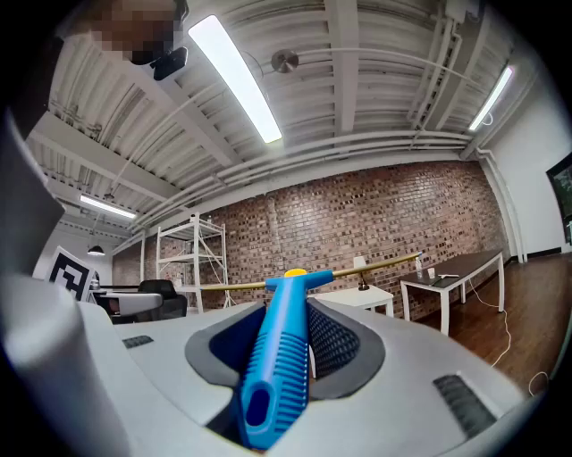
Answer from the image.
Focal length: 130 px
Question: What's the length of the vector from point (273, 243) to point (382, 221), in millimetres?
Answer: 1566 millimetres

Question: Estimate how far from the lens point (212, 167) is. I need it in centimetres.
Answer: 205.2 centimetres

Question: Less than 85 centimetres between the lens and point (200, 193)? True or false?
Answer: false

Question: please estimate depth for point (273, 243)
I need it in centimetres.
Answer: 192.7 centimetres

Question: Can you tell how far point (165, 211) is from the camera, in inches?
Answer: 88.5 inches

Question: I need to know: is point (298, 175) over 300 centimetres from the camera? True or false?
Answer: false

